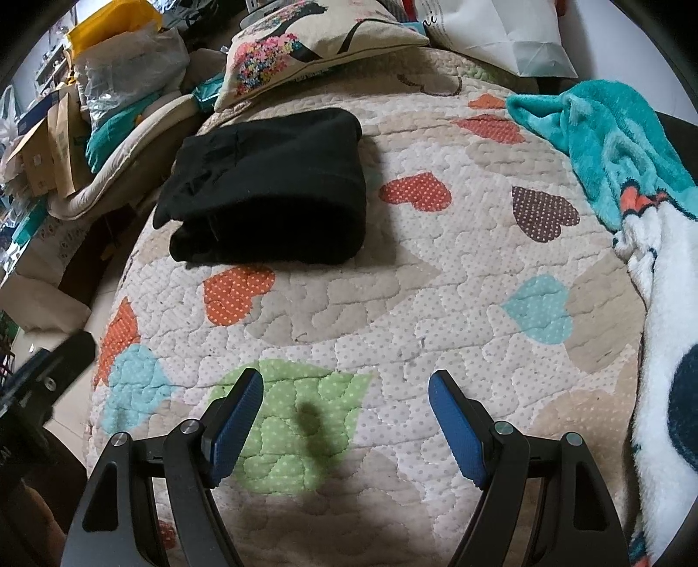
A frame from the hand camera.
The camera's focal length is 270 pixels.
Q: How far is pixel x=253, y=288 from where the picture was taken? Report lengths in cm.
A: Around 18.8 cm.
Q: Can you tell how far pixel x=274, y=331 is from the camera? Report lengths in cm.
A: Looks like 16.6 cm.
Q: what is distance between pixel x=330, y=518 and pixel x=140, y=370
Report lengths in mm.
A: Close to 177 mm.
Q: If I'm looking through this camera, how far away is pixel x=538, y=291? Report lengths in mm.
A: The depth is 151 mm.
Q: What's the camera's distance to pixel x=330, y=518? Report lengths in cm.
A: The depth is 9.8 cm.
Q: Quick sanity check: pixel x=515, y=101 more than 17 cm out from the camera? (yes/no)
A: Yes
